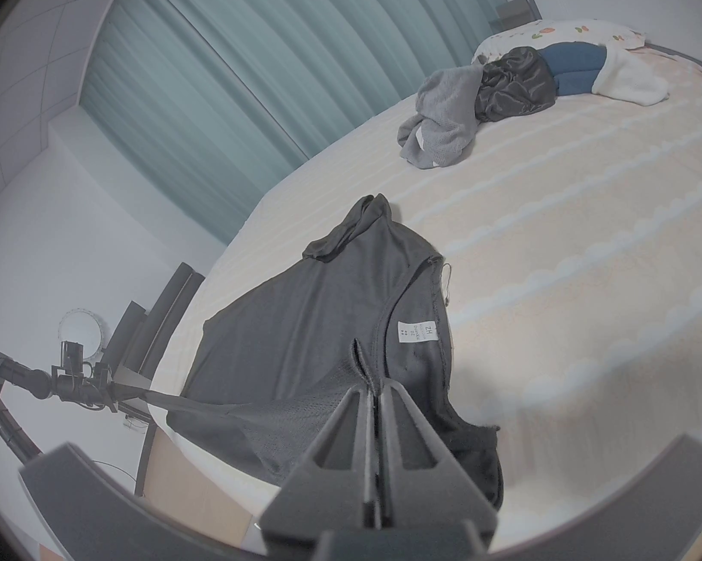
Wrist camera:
[request] distance from camera to point (220, 326) (centimetres)?
[reply] 47.9 centimeters.
[request] Estimate the depth separation of point (324, 125) relative to point (545, 295). Use centimetres.
[reply] 122.0 centimeters.
[request] Compute the depth of point (215, 173) in camera coordinates. Use centimetres.
[reply] 176.9 centimeters.
[request] Can you tell me which is farther away, point (284, 82) or point (428, 312)?
[reply] Point (284, 82).
[request] I want to know how far point (237, 189) is from the camera. Use centimetres.
[reply] 188.8 centimeters.
